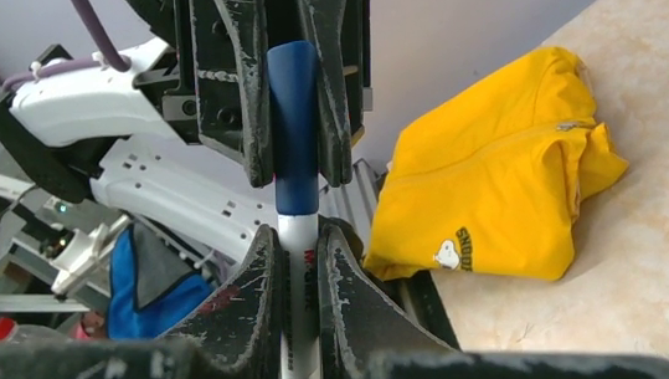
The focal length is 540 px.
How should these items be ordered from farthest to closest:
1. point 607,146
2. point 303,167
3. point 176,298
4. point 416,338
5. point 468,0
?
point 176,298
point 468,0
point 607,146
point 303,167
point 416,338

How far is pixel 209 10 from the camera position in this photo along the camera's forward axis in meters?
0.163

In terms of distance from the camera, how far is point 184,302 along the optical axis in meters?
0.882

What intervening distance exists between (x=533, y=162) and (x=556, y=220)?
0.055 metres

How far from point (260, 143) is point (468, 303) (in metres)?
0.446

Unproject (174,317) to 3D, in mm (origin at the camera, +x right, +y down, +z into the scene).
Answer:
(-264, 209, 885)

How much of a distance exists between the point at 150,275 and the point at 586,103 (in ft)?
2.318

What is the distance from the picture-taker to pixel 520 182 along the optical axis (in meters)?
0.495

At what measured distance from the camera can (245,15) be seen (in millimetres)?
143

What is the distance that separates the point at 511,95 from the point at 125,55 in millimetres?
405

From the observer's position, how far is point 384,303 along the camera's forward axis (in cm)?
9.4

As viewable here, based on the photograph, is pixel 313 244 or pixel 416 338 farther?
pixel 313 244

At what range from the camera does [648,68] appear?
1.831ft

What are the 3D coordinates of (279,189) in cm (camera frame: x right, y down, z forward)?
(-1.3, 0.0, 12.9)

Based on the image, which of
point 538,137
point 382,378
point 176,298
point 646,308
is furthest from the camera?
point 176,298

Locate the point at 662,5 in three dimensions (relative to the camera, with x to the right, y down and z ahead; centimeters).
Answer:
(37.3, -20.9, 60.5)

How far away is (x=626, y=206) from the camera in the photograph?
0.476 m

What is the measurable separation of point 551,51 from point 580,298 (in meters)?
0.261

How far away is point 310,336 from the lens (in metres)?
0.132

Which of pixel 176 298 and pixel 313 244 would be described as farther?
pixel 176 298

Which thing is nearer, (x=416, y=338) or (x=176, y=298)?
(x=416, y=338)

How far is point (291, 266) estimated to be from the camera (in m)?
0.111

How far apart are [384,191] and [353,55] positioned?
48.4 centimetres
